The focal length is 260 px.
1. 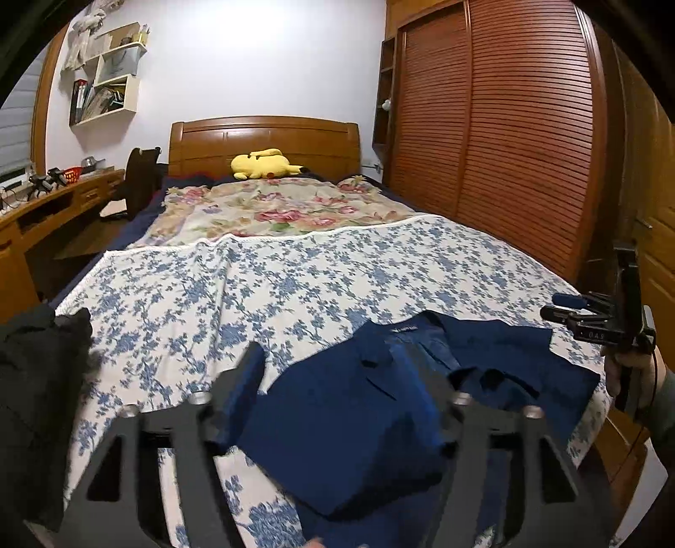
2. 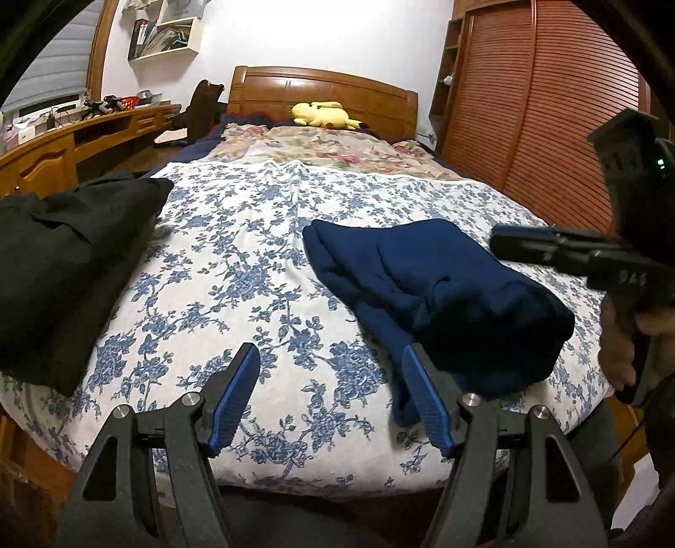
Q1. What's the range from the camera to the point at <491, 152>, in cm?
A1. about 109.3 centimetres

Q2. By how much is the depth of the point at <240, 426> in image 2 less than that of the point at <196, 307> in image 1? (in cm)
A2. 28.1 centimetres

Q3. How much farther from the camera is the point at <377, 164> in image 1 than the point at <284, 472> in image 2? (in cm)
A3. 187.3 centimetres

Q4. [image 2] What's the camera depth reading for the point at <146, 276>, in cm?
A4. about 25.8 centimetres

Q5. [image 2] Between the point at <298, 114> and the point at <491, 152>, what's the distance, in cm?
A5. about 119.4 centimetres

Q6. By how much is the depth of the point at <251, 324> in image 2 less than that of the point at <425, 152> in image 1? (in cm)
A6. 105.4 centimetres

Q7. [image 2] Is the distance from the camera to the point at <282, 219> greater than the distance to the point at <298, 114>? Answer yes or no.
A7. no

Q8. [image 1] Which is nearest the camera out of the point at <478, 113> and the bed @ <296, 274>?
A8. the bed @ <296, 274>

